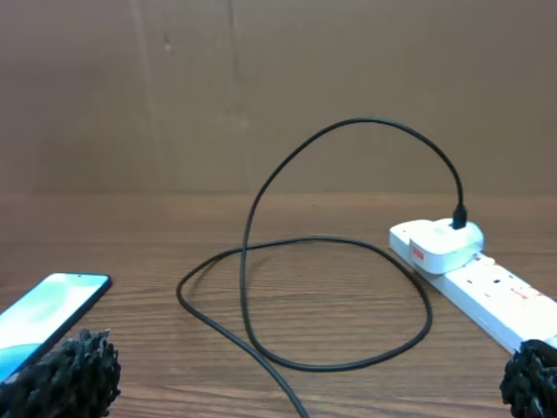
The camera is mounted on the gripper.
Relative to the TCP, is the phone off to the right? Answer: no
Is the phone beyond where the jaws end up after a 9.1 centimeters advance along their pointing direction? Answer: yes
